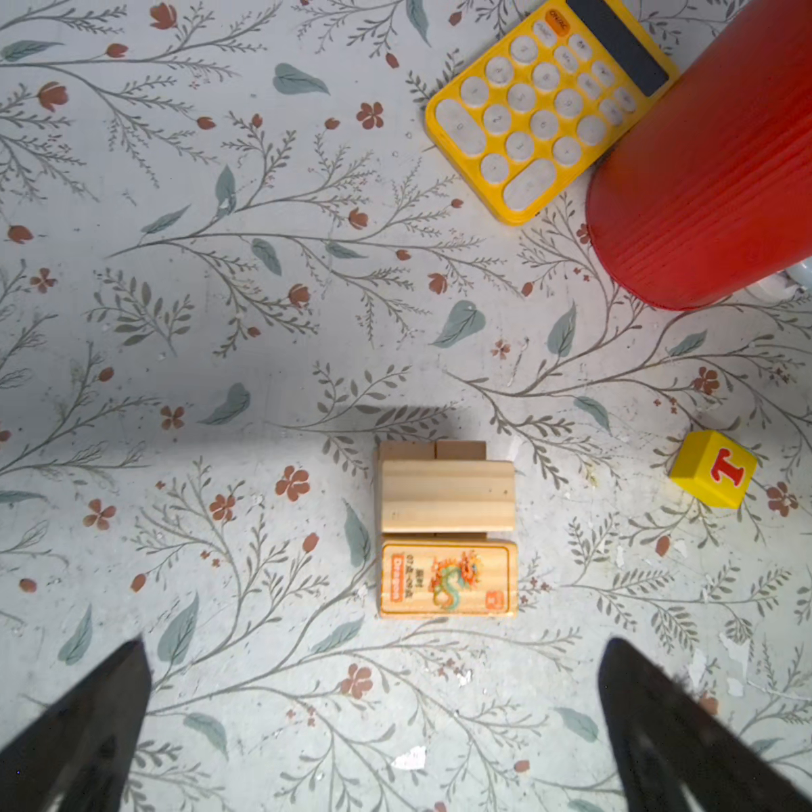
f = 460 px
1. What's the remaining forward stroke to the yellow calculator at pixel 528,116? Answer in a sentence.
Projected onto the approach axis, the distance from the fingertips to the yellow calculator at pixel 528,116 comes to 9.5 in.
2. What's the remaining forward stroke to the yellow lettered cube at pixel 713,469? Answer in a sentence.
Projected onto the approach axis, the distance from the fingertips to the yellow lettered cube at pixel 713,469 comes to 5.4 in.
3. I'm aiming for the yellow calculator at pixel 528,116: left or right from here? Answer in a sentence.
With respect to the fingers, the yellow calculator at pixel 528,116 is located on the right.
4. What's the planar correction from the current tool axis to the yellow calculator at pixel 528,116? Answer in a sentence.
In gripper coordinates, pointing the fingers straight at the yellow calculator at pixel 528,116 calls for a shift of 3.7 in right and 4.3 in up.
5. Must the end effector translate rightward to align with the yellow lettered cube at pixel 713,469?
yep
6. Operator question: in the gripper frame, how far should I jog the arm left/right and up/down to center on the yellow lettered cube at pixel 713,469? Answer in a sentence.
In gripper coordinates, pointing the fingers straight at the yellow lettered cube at pixel 713,469 calls for a shift of 7.2 in right and 1.9 in down.
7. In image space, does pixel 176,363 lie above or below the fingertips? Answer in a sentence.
In the image, pixel 176,363 is above the fingertips.
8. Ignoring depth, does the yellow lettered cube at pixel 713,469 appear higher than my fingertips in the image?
Yep.
